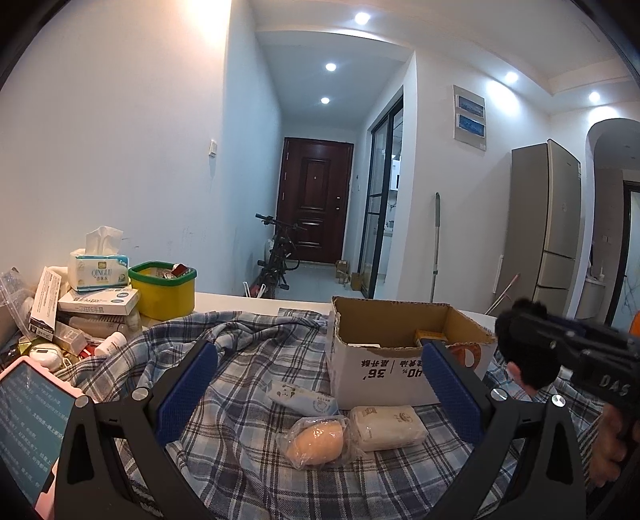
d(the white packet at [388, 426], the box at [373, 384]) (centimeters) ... 5.4
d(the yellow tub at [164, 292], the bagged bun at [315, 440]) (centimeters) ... 35.7
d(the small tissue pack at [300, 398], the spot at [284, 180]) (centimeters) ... 414.8
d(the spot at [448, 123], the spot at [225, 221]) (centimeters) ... 179.1
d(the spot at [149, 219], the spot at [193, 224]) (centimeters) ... 39.7
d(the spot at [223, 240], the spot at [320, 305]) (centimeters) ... 128.5
